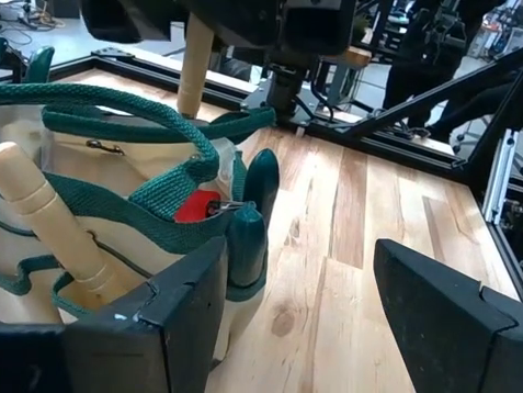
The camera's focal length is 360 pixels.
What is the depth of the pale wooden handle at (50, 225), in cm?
12.9
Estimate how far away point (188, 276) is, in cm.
7.9
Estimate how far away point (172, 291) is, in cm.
7.1
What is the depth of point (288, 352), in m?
0.282
